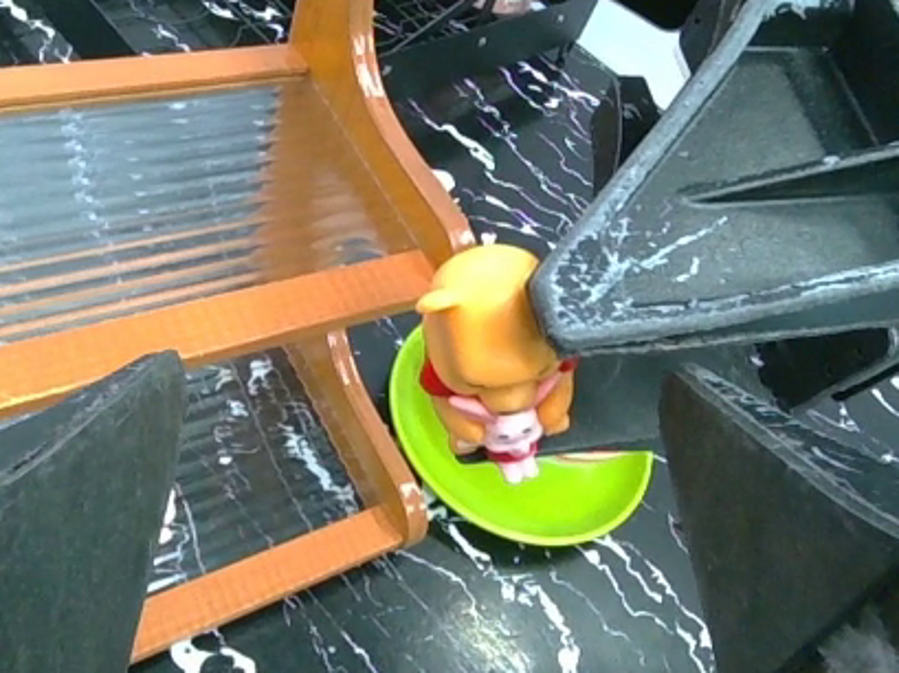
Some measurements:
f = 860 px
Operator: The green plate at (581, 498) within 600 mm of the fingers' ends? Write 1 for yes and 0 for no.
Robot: 1
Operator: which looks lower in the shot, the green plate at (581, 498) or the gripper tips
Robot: the green plate at (581, 498)
